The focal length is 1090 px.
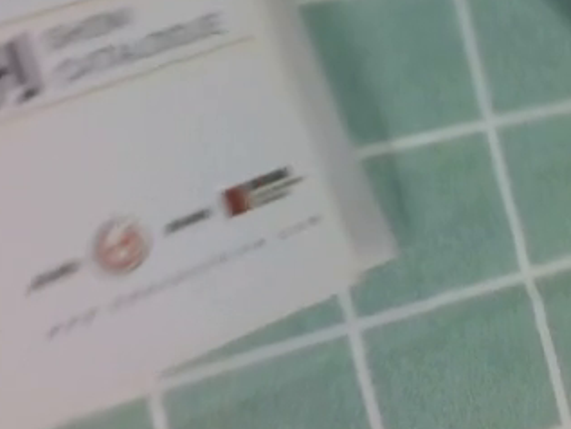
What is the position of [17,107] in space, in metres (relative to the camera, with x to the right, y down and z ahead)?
(-0.055, -0.022, 0.227)

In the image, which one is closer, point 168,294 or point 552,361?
point 168,294

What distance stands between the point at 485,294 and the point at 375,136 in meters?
0.047

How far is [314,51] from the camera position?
26.0 cm

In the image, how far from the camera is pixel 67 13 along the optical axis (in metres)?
0.231

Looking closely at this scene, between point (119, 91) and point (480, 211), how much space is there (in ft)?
0.308

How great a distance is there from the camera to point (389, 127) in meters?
0.264

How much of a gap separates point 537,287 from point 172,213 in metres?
0.096

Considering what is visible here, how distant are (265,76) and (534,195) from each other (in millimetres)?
79

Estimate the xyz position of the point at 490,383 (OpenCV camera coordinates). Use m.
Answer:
(0.049, 0.041, 0.263)

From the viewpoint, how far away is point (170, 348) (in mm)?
229

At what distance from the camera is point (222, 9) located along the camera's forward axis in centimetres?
23.8

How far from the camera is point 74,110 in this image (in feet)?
0.754

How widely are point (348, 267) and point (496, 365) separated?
0.159 feet

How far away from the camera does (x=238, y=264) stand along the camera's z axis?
233mm

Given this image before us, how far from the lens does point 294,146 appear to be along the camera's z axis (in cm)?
23.9

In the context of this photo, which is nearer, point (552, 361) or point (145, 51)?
point (145, 51)

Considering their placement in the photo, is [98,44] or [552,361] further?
[552,361]

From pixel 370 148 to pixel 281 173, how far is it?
0.106 ft

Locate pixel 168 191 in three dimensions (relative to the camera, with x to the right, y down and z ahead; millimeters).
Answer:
(-25, -5, 232)

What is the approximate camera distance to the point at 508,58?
0.899 ft
